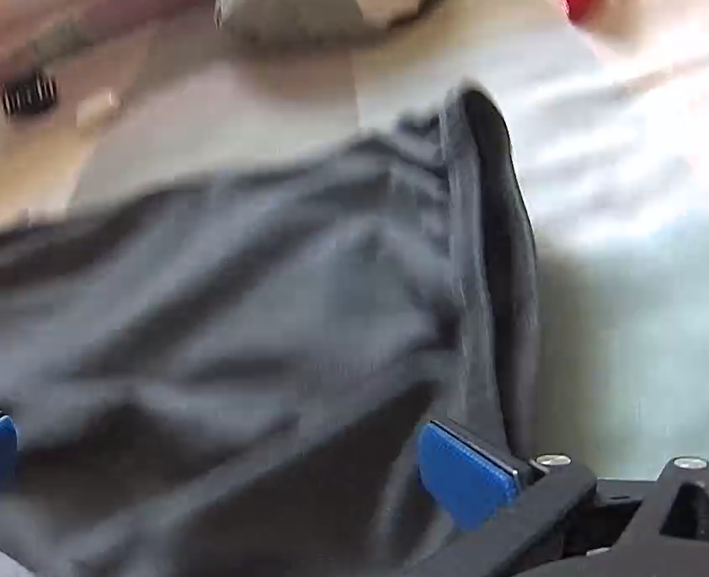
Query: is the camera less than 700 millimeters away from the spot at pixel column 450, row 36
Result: Yep.
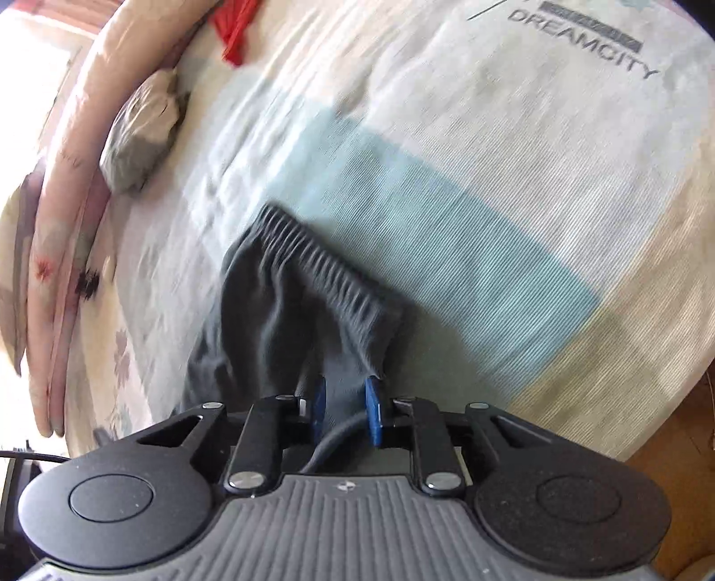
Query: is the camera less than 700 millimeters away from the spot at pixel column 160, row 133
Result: Yep.
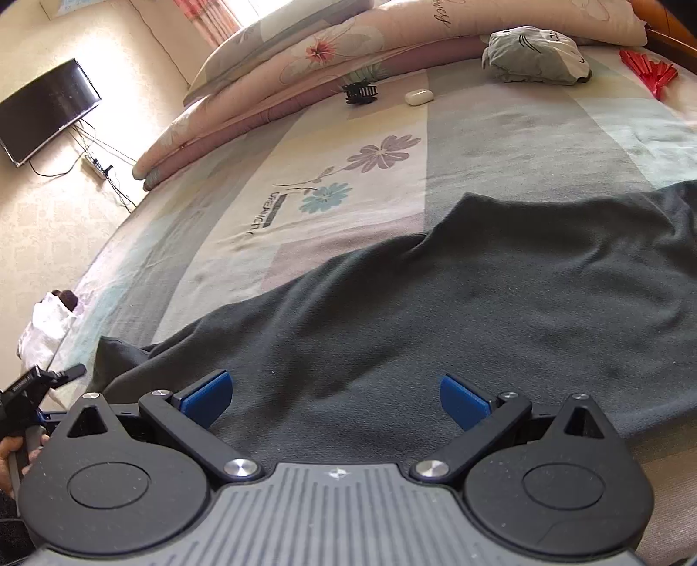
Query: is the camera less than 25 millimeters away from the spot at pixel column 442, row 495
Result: Nope.
